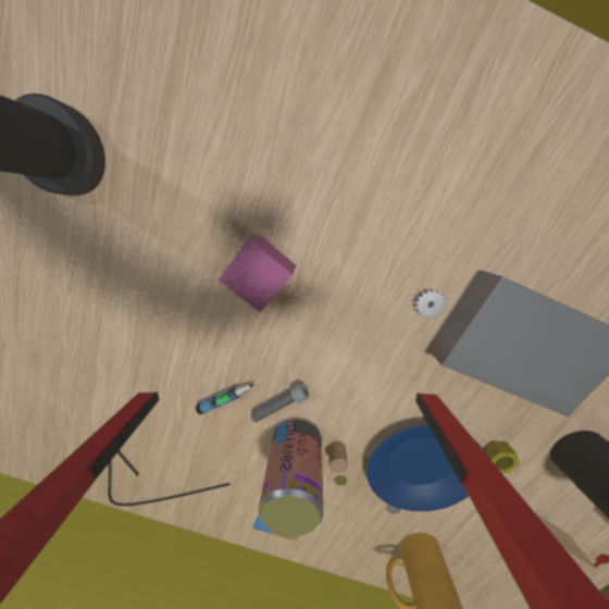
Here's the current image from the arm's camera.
Which is closer, the marker at (222, 398) or the cube at (258, 272), to the gripper fingertips?
Answer:
The cube
For alignment with the point at (230, 237), would you move the gripper left or right?
Answer:
Left
fingertips to the cylinder at (337, 457), full move in tool frame pls
Answer:
Right: 0.051 m, down: 0.254 m and forward: 0.177 m
